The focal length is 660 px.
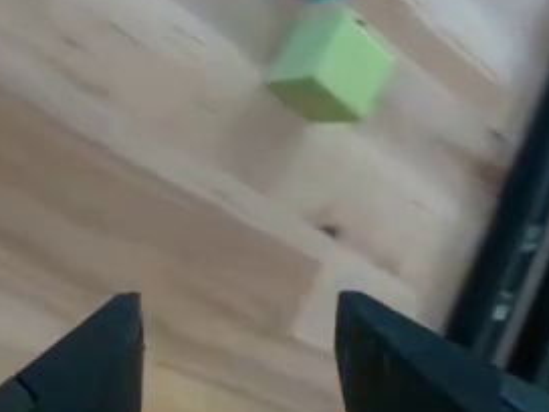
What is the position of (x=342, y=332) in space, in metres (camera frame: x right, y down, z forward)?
(0.010, 0.020, 0.104)

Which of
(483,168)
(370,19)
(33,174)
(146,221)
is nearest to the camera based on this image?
(33,174)

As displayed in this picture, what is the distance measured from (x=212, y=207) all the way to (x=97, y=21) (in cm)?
8.2

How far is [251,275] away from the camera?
271 mm

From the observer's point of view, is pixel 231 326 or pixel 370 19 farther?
pixel 370 19

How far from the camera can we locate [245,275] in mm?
270

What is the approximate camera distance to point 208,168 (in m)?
0.255

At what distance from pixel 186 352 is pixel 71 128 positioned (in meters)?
0.098

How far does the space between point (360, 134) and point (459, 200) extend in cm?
7.2

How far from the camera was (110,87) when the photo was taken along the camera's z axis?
0.230 metres

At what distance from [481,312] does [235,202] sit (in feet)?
0.479

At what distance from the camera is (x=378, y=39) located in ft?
0.979

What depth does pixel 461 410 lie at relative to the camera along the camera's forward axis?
7.0 centimetres

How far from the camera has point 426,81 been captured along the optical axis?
0.317 m

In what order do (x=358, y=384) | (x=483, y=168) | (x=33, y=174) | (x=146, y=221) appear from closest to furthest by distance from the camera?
(x=358, y=384), (x=33, y=174), (x=146, y=221), (x=483, y=168)

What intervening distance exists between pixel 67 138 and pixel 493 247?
22.3 cm

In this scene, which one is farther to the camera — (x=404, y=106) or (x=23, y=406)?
(x=404, y=106)

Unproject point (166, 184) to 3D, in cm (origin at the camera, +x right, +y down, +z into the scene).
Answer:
(-4.1, -0.8, 24.5)

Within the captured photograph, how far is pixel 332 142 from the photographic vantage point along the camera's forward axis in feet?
0.946

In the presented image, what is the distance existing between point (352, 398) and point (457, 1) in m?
0.266

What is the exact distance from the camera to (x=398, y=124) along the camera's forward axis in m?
0.309

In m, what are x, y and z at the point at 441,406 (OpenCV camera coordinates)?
(0.017, 0.021, 0.073)
